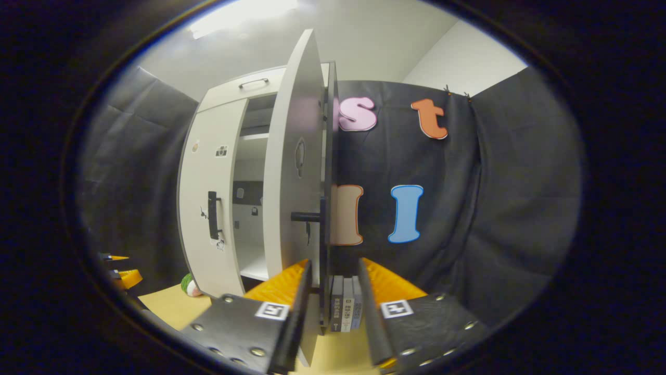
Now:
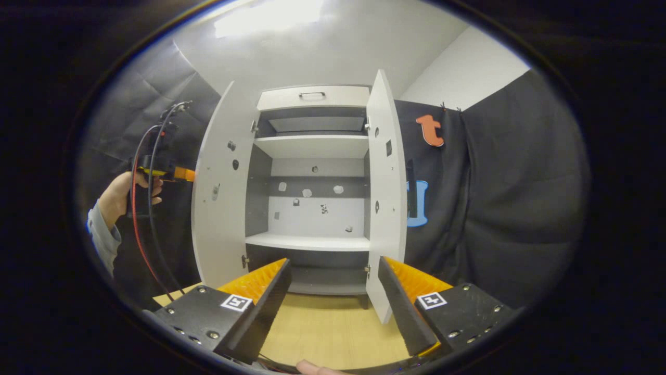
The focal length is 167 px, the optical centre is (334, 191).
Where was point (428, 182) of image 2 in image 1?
[424, 186]
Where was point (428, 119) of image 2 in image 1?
[428, 104]
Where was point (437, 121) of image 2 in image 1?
[439, 107]
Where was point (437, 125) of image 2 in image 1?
[439, 112]
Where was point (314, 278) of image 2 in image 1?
hidden
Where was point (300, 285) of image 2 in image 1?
hidden
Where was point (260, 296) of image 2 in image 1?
on the gripper
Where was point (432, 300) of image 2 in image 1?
on the gripper
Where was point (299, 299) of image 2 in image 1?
hidden
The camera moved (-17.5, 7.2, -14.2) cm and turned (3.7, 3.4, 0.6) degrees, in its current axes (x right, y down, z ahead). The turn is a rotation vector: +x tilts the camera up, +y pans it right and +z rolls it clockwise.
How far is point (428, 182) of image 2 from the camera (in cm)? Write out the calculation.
Match in image 1: (424, 186)
Lens distortion: too large to triangulate
Depth by eye ≈ 92.4 cm
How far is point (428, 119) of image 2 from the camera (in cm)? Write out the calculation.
Match in image 1: (428, 104)
Lens distortion: too large to triangulate
Depth by eye ≈ 96.9 cm
